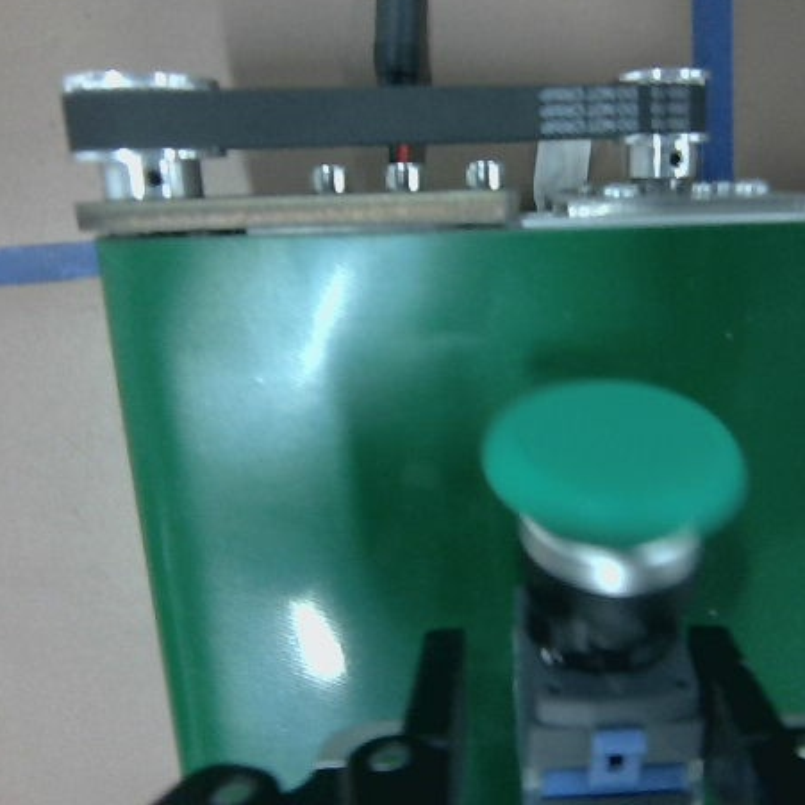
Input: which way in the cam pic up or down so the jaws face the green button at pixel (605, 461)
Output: up
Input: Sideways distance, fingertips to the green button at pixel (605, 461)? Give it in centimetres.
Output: 0.2 cm to the right
